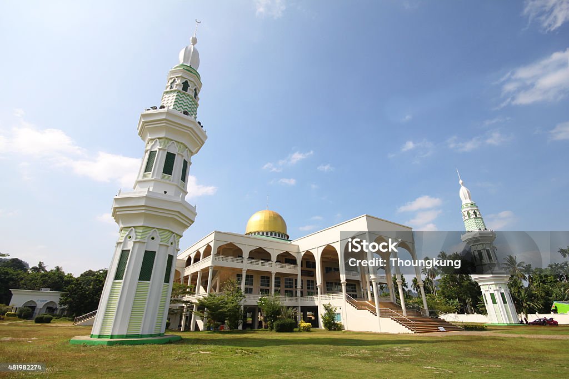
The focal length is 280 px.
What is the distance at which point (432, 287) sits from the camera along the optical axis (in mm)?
49938

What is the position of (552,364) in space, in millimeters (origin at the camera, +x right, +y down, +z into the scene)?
(7697, 5027, 7941)

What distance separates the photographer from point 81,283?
116 feet

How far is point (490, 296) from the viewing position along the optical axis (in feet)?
106

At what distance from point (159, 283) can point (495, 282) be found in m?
36.3

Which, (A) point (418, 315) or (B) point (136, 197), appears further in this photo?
(A) point (418, 315)

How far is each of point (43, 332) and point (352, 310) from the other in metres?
20.8

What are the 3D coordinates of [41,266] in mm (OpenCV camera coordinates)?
(-60874, 19271, 69125)

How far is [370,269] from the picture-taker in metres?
22.3

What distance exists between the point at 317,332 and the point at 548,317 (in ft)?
106

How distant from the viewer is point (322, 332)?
21.3 m

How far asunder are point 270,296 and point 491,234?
30.0 meters

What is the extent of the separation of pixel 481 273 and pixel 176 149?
1500 inches

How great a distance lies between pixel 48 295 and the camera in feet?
143

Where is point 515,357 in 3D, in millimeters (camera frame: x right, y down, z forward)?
(7717, 5599, 9227)

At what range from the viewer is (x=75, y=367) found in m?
6.63

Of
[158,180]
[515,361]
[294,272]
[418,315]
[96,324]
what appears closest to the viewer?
[515,361]

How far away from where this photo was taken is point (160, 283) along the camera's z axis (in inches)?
499

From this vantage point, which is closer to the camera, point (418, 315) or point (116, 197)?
point (116, 197)

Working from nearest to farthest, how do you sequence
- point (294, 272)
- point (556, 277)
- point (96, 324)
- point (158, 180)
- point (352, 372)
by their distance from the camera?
point (352, 372) → point (96, 324) → point (158, 180) → point (294, 272) → point (556, 277)

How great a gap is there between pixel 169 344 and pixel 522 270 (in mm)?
55167

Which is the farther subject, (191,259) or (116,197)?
(191,259)

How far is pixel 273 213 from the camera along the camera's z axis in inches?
1421
